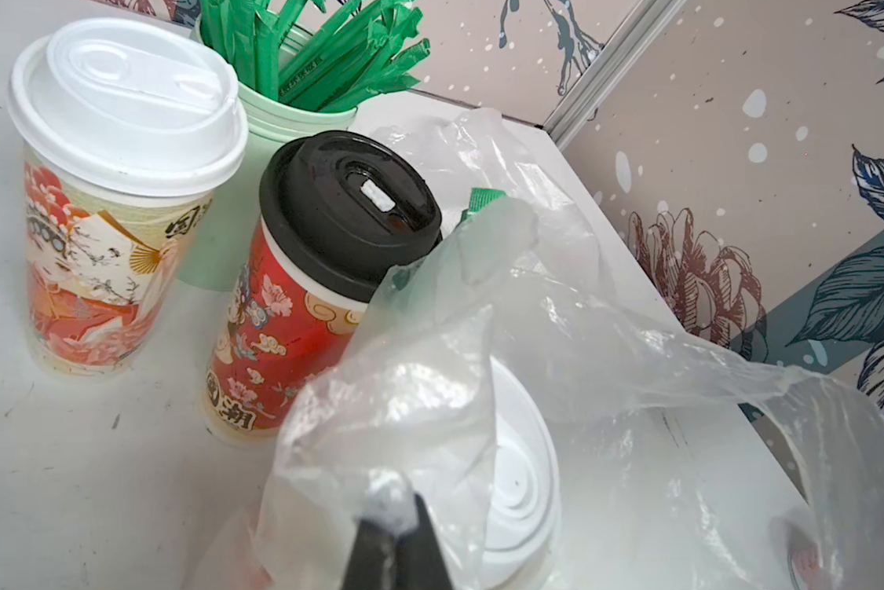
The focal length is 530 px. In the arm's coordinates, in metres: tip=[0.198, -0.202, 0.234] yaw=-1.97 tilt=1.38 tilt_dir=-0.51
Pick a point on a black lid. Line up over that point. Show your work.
Black lid: pixel (338, 236)
Spot straight below the gripper: below the picture
Gap right in the picture ≈ 0.001 m
Gap up in the picture ≈ 0.116 m
Picture right, in the arm's axes = (cos(yaw), sin(yaw)) = (cos(-1.97), sin(-1.97)) = (-0.389, -0.921)
Picture up, in the arm's axes = (-sin(yaw), cos(yaw)) = (0.921, -0.389)
Move = gap right × picture right + gap up × picture up = 0.001 × (-0.389, -0.921) + 0.116 × (0.921, -0.389) = (0.106, -0.046) m
Target = tip + move = (0.198, -0.202) + (0.106, -0.046) = (0.304, -0.248) m
Distance to move = √(0.106² + (-0.046)²) = 0.116 m
Lined up before moving (within 0.02 m)? 0.116 ≥ 0.02, so no
